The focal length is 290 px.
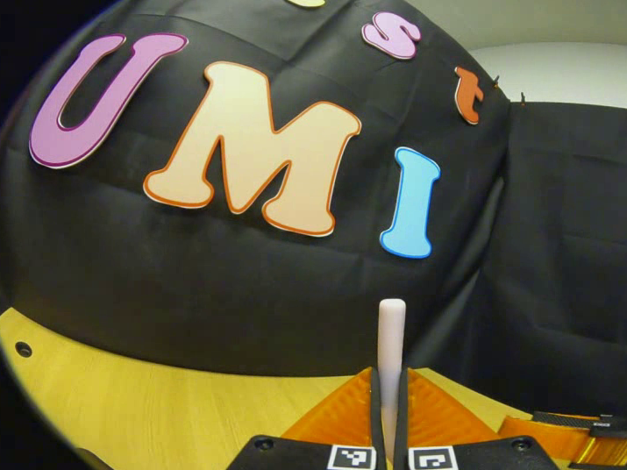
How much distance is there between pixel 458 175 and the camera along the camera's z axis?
0.725m

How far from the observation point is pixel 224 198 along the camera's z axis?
46.3 centimetres

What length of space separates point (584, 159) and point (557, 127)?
18.9cm

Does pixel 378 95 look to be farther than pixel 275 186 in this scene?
Yes

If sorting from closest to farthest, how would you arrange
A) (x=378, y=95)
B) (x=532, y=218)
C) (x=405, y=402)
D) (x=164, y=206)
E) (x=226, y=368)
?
(x=405, y=402), (x=164, y=206), (x=226, y=368), (x=378, y=95), (x=532, y=218)

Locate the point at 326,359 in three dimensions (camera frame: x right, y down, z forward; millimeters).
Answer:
(15, 314, 579)

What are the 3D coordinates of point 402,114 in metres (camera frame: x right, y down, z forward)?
(0.201, -0.352, 0.627)

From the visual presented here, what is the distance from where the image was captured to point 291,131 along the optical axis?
19.84 inches

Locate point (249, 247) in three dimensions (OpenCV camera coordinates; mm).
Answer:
(-115, 24, 493)

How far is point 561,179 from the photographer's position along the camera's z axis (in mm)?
649

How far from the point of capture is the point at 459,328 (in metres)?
0.770

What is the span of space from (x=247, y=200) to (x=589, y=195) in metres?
0.977

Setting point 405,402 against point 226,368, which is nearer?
point 405,402

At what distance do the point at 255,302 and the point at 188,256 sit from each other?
0.158 meters

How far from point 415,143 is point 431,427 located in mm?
721

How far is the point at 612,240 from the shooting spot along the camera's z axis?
0.474 metres

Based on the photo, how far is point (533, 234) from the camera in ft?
2.255

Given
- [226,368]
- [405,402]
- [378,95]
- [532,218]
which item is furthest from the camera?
[532,218]

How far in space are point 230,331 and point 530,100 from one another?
1.414 meters

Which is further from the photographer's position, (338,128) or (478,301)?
(478,301)

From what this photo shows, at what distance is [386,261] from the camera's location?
63.2 centimetres

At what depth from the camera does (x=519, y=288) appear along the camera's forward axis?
2.209 feet

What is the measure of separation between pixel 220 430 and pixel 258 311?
26.2 cm
